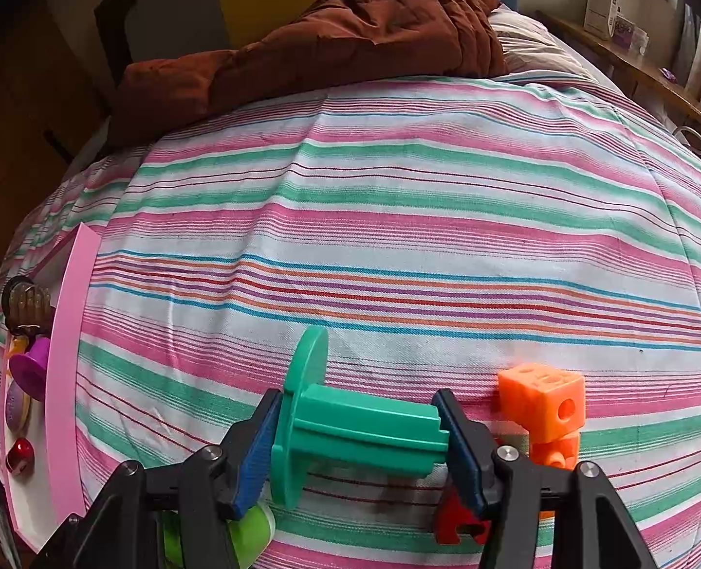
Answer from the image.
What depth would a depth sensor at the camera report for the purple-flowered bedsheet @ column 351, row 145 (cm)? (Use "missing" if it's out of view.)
missing
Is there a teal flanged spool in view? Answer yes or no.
Yes
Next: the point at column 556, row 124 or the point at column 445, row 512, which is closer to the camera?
The point at column 445, row 512
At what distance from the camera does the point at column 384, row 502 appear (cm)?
Approx. 9.9 centimetres
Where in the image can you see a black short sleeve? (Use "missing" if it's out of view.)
missing
